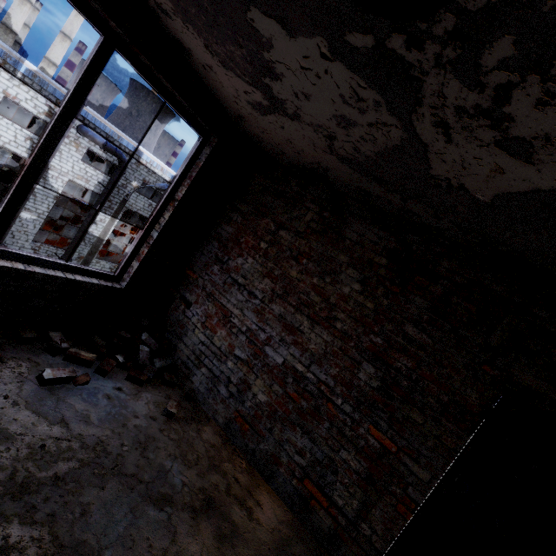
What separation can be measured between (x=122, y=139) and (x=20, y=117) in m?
17.9

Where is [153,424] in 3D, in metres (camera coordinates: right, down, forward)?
(-1.26, 1.48, 2.82)

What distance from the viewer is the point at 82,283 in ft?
10.1

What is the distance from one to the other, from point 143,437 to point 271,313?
178 centimetres

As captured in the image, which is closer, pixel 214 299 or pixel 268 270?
pixel 268 270

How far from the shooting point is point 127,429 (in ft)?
8.47

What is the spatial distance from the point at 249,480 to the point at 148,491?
1.11 m

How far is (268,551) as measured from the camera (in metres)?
2.35

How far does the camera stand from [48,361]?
2.73 meters

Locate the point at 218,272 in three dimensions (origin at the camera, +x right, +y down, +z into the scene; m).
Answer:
(-0.82, -0.08, 3.85)

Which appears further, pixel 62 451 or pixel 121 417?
pixel 121 417

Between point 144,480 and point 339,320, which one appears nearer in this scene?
point 144,480

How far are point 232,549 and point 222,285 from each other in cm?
261

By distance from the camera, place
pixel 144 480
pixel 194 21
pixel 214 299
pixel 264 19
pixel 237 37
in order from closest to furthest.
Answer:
pixel 264 19 → pixel 237 37 → pixel 194 21 → pixel 144 480 → pixel 214 299

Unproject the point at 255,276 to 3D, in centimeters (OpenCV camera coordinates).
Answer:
(-29, -2, 361)

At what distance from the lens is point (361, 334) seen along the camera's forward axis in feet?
9.68

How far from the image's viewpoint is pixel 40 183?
18062 mm

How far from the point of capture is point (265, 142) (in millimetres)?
3453

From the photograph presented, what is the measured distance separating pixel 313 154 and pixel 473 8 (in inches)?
77.8

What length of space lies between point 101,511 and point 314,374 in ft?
6.72

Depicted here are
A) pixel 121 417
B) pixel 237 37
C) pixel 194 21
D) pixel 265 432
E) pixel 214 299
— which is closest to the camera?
pixel 237 37

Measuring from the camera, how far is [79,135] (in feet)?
59.8

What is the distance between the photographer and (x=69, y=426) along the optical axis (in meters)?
2.28
